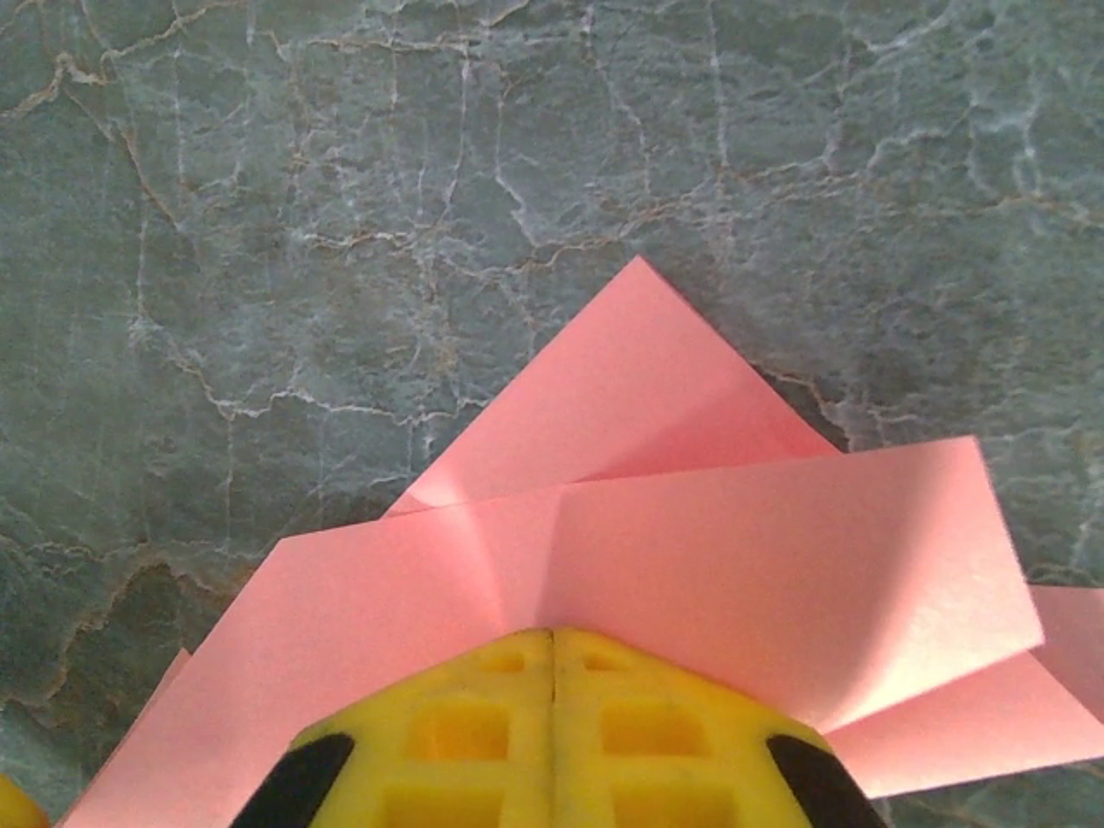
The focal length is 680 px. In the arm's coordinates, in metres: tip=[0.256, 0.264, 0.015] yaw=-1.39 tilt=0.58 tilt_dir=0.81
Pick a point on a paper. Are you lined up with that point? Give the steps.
Paper: pixel (690, 552)
Spot straight below the gripper: (564, 658)
Gap right in the picture ≈ 0.020 m
Gap up in the picture ≈ 0.018 m
Picture right, in the arm's axes = (cos(yaw), sin(yaw)) = (cos(-1.39), sin(-1.39)) = (0.180, -0.984)
Picture up, in the arm's axes = (-sin(yaw), cos(yaw)) = (0.984, 0.180)
Move = gap right · picture right + gap up · picture up = 0.020 · (0.180, -0.984) + 0.018 · (0.984, 0.180) = (0.021, -0.016) m
New position = tip + move = (0.256, 0.264) + (0.021, -0.016) = (0.277, 0.248) m
Distance to move = √(0.021² + (-0.016)²) = 0.026 m
Lined up (within 0.02 m)? 0.026 ≥ 0.02, so no
